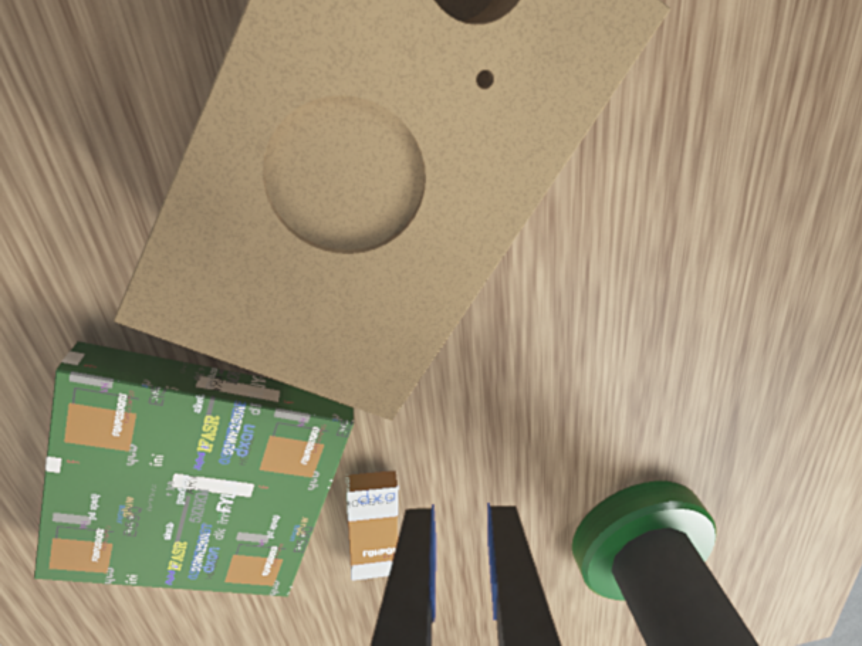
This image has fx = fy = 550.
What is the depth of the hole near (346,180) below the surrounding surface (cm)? 0.3
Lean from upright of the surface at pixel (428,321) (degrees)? 90
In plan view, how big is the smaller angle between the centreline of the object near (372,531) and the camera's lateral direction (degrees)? 88
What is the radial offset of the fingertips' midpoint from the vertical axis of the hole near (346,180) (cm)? 7.7
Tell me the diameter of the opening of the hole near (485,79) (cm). 0.5
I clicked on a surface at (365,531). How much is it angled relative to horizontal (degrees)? 0
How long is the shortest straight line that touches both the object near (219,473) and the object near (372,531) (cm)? 1.1
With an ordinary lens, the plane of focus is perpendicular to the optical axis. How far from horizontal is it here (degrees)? 31
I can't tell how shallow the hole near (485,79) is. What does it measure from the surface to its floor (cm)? 0.6
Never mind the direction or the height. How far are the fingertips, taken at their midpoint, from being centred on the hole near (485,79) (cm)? 10.0
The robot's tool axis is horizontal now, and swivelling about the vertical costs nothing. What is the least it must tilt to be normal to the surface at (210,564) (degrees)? 90
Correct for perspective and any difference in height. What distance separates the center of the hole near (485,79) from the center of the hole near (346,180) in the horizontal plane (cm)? 4.5
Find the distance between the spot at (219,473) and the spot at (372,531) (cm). 9.2
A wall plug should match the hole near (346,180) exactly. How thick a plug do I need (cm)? 4.3
